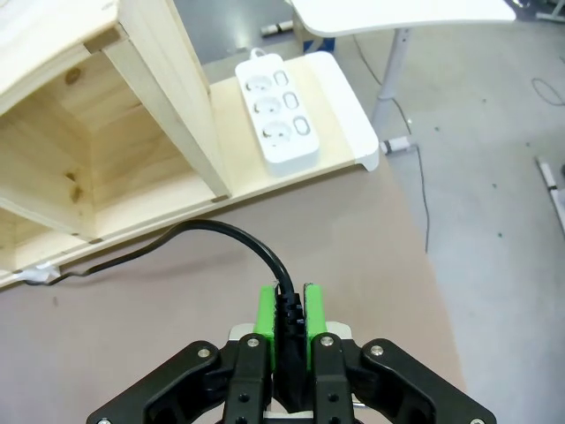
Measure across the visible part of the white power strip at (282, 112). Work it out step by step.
Real span ≈ 6.7 cm
Edge pixels: (253, 122), (303, 105)
Span in the image = √((303 - 253)² + (122 - 105)²) = 53 px
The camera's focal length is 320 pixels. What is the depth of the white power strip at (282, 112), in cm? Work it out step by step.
Depth = focal length × real span / span in the image = 320 × 6.7 / 53 = 40.5 cm
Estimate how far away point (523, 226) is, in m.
1.262
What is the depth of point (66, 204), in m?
0.331
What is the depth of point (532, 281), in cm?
118.9
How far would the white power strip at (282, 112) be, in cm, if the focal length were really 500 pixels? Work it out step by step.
Depth = focal length × real span / span in the image = 500 × 6.7 / 53 = 63.2 cm
